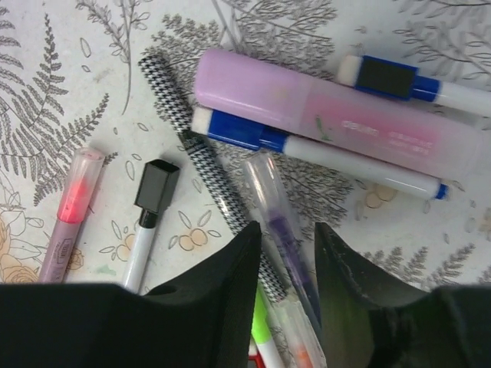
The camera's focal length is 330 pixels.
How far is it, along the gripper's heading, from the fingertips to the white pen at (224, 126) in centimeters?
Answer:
2.9 cm
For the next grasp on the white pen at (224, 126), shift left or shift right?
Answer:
left
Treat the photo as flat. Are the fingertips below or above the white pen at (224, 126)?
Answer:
below
